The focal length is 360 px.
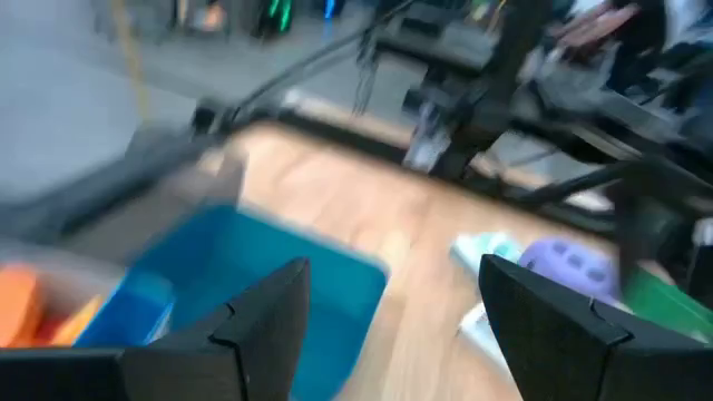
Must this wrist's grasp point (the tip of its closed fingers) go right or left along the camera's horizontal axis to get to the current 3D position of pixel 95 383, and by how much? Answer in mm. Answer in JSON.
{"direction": "left", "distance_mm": 37}

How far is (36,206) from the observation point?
322mm

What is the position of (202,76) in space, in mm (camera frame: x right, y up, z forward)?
(-1341, 1090, 3057)

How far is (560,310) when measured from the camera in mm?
69

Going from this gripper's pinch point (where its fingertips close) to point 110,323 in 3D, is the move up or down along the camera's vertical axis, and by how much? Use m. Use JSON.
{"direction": "down", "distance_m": 0.058}

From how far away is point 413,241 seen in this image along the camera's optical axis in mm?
482

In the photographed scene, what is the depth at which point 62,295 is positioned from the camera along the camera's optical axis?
251 millimetres

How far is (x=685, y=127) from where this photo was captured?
0.808 feet

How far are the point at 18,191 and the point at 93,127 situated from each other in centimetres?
65.6

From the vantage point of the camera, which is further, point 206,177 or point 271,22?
point 271,22

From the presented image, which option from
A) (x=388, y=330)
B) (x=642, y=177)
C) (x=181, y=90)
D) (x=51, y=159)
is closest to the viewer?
(x=642, y=177)

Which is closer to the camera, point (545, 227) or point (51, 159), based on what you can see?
point (545, 227)

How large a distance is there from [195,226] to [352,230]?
20.2 cm

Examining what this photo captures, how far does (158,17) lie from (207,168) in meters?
4.427

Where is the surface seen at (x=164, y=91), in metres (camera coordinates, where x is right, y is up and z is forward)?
(-1.456, 0.838, 2.671)

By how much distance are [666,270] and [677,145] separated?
86 millimetres

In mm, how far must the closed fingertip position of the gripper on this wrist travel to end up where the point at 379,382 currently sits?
243

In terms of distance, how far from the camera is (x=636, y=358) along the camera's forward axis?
53 mm

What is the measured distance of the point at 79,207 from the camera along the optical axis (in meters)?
0.365

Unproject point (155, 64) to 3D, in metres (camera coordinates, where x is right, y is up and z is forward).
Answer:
(-1.748, 1.200, 3.062)

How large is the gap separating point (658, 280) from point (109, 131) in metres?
2.529

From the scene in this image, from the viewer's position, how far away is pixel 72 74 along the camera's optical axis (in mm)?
2575

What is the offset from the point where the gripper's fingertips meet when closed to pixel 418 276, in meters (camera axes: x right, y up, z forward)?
(0.060, -0.067, 0.318)

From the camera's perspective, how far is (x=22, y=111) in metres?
2.049

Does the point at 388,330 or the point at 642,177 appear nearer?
the point at 642,177

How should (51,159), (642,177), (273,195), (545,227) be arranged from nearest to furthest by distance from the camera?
(642,177) → (273,195) → (545,227) → (51,159)

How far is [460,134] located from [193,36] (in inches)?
164.92
